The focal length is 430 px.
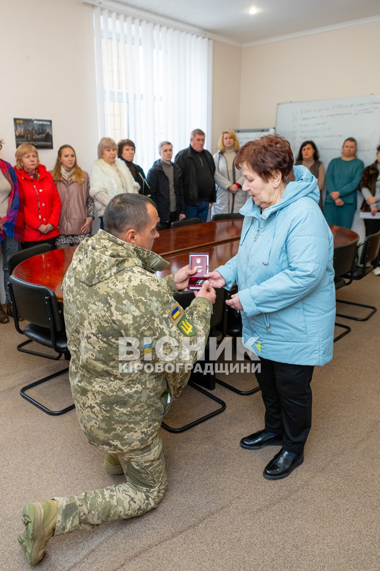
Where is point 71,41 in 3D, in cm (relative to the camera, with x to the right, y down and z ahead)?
(-131, -269, 476)

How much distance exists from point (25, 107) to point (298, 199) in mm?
3794

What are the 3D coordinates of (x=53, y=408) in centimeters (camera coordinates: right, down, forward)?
(-86, 77, 270)

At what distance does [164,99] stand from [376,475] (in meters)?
5.35

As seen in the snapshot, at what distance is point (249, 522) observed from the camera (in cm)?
183

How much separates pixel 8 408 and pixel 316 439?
6.10ft

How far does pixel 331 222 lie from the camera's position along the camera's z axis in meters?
6.48

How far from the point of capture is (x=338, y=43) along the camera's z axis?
6.11 m

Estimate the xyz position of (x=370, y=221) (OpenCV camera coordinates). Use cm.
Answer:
(254, -89, 607)

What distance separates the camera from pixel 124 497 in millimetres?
1720

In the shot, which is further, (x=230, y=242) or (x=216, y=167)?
(x=216, y=167)

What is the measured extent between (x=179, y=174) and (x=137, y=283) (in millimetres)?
4217

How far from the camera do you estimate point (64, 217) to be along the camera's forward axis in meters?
4.59

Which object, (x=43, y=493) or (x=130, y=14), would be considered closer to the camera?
(x=43, y=493)

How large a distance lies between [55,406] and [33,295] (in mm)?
750

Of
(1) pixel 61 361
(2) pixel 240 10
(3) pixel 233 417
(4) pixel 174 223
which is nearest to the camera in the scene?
(3) pixel 233 417

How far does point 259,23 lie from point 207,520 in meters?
6.27

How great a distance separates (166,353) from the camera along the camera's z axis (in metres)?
1.56

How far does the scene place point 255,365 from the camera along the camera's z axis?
2281mm

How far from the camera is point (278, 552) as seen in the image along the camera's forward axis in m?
1.69

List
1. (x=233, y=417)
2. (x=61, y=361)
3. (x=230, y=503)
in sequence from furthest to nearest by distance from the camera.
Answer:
(x=61, y=361) → (x=233, y=417) → (x=230, y=503)

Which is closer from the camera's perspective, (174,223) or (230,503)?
(230,503)

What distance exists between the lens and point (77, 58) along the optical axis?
4.85m
